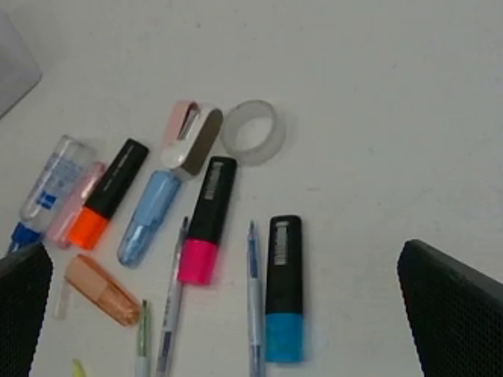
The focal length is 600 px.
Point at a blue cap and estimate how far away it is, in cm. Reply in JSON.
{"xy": [284, 326], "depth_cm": 40.9}
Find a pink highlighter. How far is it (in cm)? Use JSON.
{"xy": [199, 253], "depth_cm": 45.9}
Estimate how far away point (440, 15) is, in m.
0.462
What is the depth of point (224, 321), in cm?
44.7
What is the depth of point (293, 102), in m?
0.491
